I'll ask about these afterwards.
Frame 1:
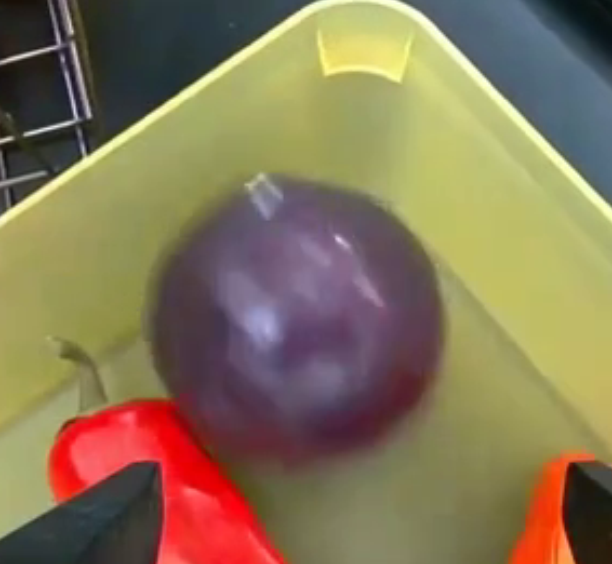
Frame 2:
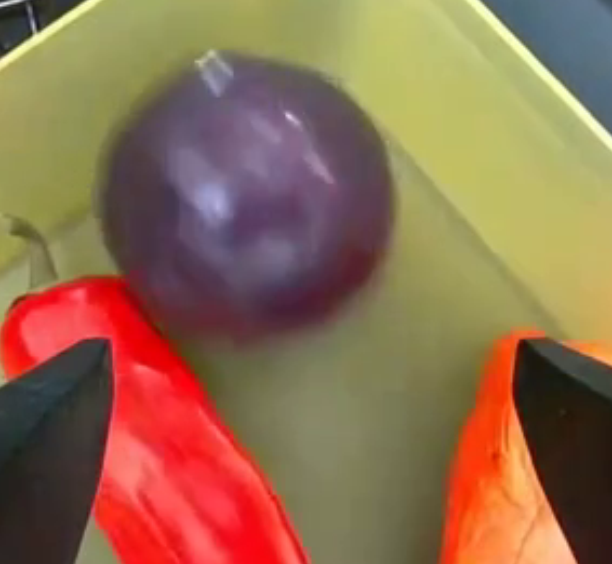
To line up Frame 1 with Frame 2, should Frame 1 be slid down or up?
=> Up
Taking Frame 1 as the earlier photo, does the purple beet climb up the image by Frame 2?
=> Yes
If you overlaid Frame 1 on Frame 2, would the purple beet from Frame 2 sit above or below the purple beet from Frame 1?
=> Above
